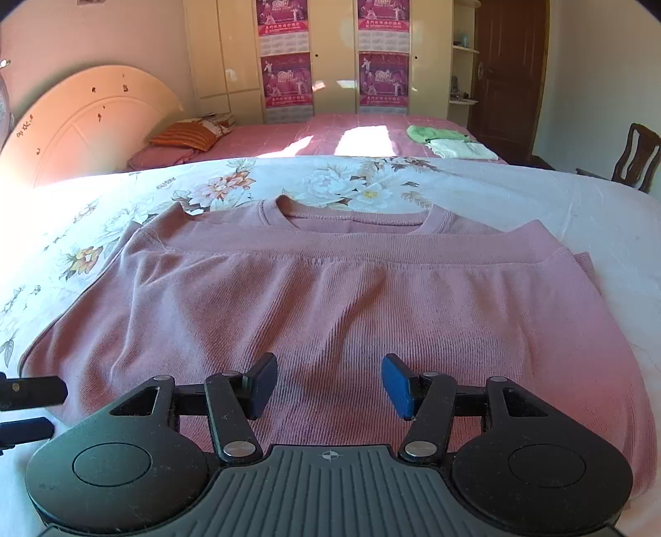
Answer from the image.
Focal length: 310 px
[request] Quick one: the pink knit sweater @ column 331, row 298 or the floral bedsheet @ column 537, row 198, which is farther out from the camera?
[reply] The floral bedsheet
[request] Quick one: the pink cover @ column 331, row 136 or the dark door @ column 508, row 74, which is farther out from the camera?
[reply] The dark door
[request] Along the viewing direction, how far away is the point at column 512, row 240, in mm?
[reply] 275 millimeters
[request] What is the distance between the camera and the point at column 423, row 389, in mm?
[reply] 93 millimeters
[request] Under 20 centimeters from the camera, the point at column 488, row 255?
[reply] No
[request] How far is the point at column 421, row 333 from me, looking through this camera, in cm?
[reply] 20.1 centimeters
